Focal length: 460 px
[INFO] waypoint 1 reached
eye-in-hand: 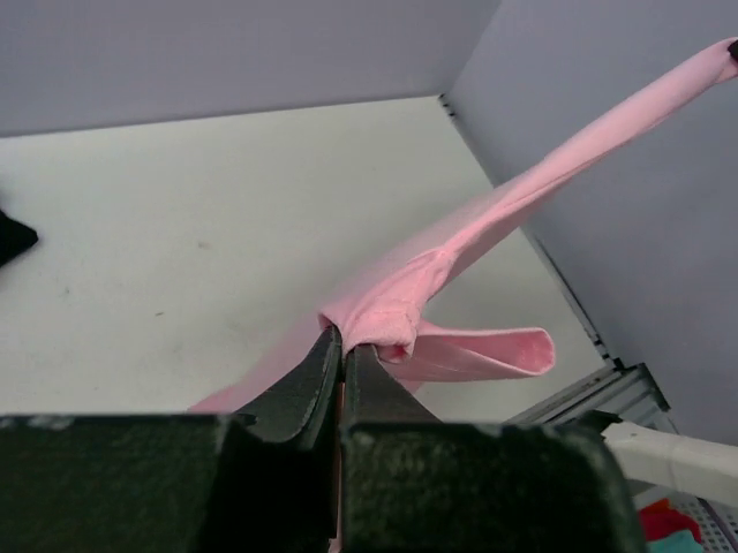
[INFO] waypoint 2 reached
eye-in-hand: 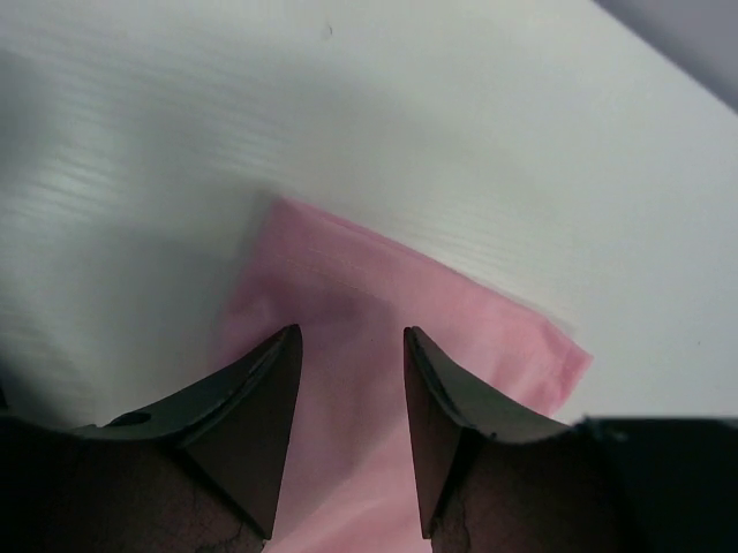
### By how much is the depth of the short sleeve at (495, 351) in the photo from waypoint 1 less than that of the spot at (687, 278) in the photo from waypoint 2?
2.0 in

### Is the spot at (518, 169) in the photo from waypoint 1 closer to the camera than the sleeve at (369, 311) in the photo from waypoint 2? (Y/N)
N

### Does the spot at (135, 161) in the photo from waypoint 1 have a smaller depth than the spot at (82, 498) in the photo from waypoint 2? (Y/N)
N

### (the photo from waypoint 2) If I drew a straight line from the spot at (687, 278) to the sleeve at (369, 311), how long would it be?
7.1 in

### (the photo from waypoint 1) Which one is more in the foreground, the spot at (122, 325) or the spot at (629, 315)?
the spot at (122, 325)

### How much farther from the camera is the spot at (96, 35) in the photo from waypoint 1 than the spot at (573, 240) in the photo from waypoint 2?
16.5 in

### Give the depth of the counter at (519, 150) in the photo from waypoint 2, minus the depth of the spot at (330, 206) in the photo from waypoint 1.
-25.5 in

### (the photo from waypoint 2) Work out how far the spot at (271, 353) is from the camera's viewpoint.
4.5 in

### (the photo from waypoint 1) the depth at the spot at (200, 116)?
32.2 in

